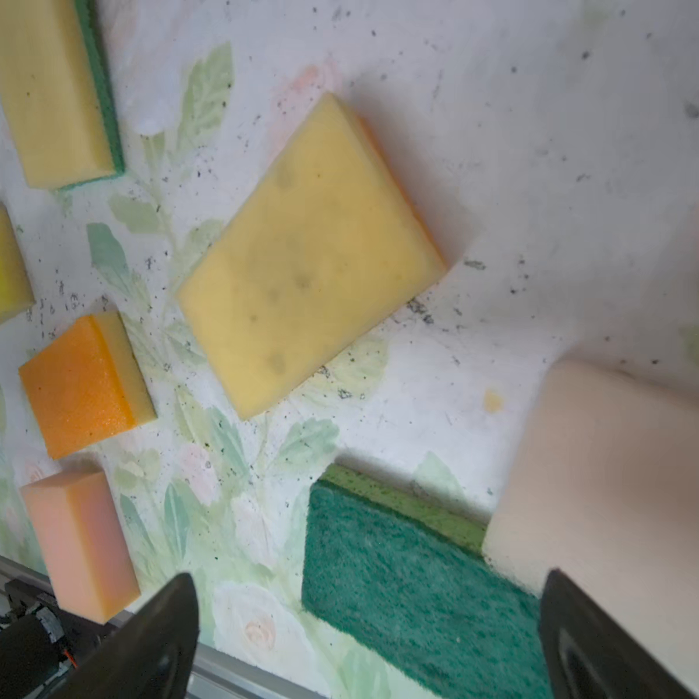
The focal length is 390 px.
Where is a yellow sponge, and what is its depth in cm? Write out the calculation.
Position in the image: (322, 256)
Edge pixels: (247, 199), (354, 340)
Size in the image = sqrt((354 - 247)^2 + (340 - 199)^2) = 177 px
Real size: about 7.1 cm
Depth = focal length * real size / size in the image = 390 * 7.1 / 177 = 15.6 cm
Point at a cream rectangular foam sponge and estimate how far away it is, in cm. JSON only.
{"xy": [70, 503], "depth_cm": 27.9}
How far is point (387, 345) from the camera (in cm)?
16.7
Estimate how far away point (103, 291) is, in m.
0.25
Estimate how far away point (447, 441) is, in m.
0.16
